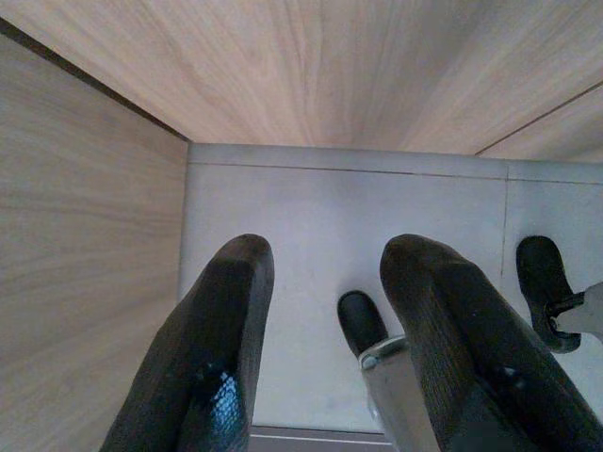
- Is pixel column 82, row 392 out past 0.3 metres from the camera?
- Yes
